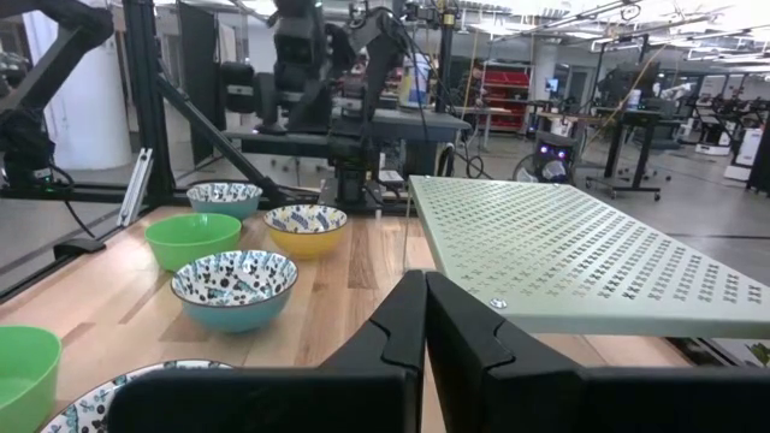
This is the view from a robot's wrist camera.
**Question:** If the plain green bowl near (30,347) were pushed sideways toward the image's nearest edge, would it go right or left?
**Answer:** Left

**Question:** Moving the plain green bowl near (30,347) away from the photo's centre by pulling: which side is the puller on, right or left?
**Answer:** Left

